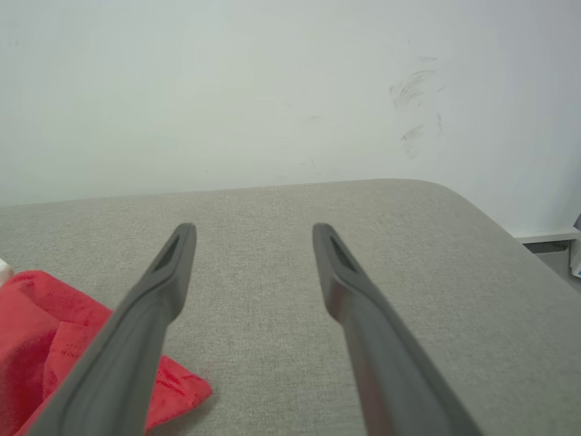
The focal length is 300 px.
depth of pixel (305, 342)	0.249m
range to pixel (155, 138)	0.576m
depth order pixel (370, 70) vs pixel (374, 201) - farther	pixel (370, 70)
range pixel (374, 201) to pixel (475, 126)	0.378m
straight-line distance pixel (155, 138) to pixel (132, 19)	0.211m
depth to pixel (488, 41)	0.571m
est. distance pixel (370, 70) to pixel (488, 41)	0.223m
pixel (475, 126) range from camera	0.657m
